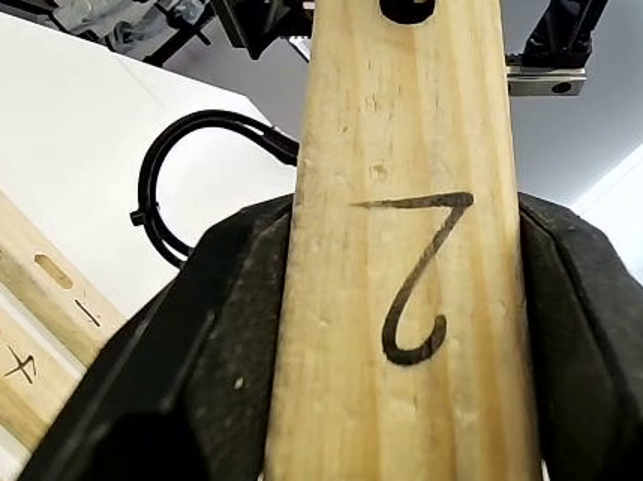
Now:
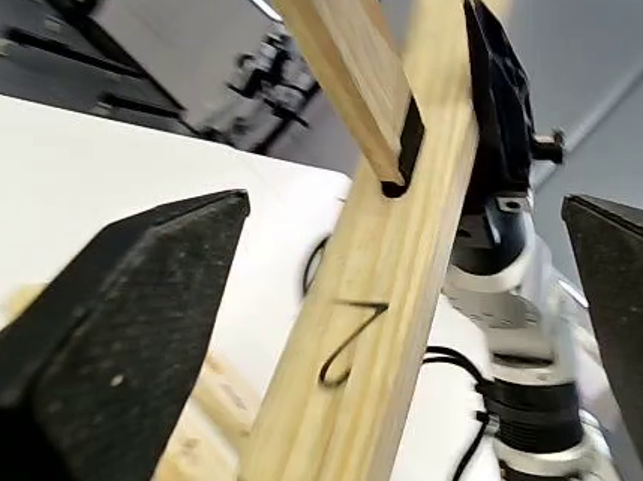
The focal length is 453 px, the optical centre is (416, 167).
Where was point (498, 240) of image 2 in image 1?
hidden
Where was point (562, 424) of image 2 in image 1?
moved
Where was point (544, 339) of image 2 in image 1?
hidden
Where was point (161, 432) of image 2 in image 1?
on the gripper
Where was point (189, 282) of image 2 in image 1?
on the gripper
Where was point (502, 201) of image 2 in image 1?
moved
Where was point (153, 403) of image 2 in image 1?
on the gripper
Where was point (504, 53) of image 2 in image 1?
moved
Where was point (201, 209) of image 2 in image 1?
on the gripper
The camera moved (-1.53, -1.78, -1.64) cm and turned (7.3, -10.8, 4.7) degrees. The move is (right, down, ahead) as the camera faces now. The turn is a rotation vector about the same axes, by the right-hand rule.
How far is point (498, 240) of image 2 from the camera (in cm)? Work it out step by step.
In image 1: hidden, so can't triangulate
Estimated depth ≈ 23.7 cm
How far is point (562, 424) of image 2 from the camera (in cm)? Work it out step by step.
In image 1: it moved, so can't triangulate
Estimated depth ≈ 30.4 cm
